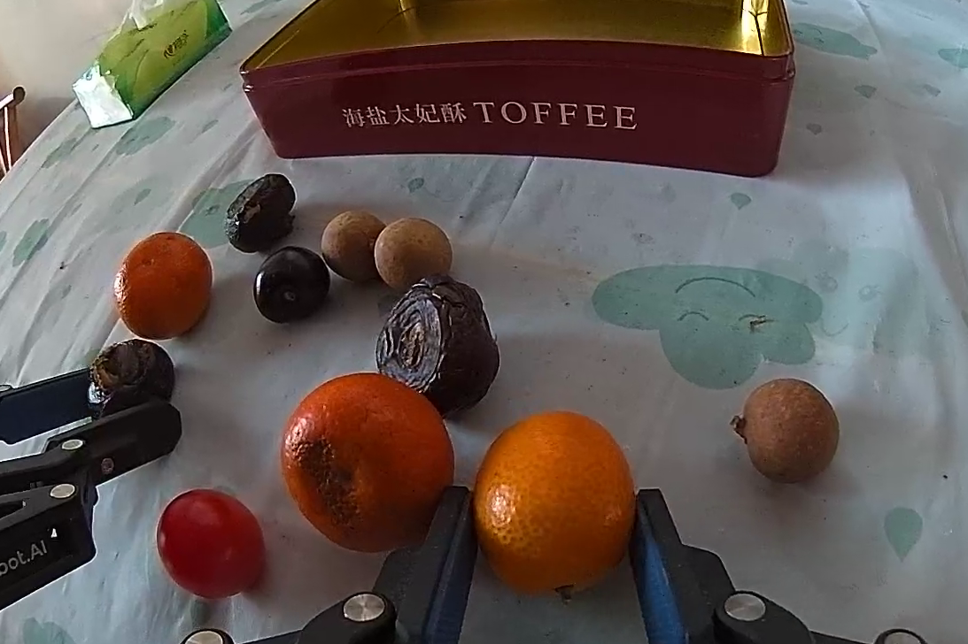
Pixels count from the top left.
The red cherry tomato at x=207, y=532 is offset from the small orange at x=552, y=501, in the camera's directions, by 8.5 cm to the left, 1.6 cm down and 1.1 cm forward.
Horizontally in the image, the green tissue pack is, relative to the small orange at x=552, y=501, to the left.
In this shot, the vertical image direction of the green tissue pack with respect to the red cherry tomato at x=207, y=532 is up.
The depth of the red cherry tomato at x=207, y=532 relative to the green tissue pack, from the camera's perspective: closer.
